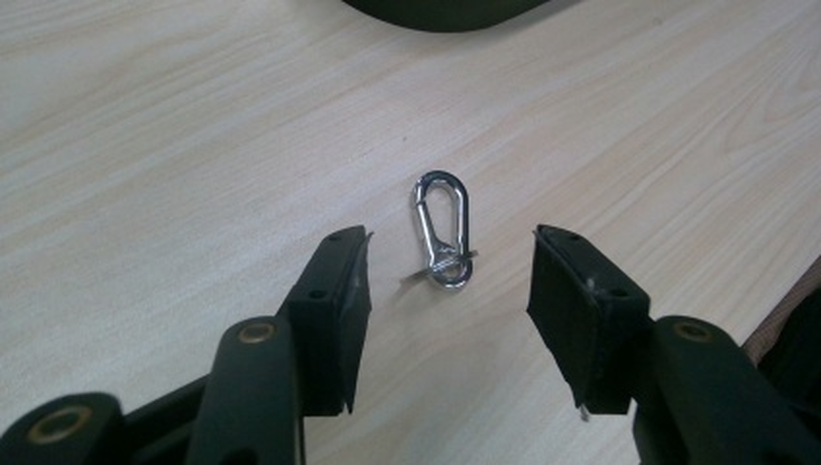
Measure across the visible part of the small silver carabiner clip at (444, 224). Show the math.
True span ~ 4.7 cm
Endpoints: (443, 173), (447, 287)
Span in the image = sqrt((447 - 443)**2 + (287 - 173)**2) = 114 px
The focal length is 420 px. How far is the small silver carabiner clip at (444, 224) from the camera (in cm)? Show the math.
Distance = focal length * true span / span in the image = 420 * 4.7 / 114 = 17.3 cm
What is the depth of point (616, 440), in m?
0.164
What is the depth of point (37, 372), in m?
0.128
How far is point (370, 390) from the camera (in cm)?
14.9
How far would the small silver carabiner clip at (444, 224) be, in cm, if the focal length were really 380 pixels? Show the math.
Distance = focal length * true span / span in the image = 380 * 4.7 / 114 = 15.7 cm
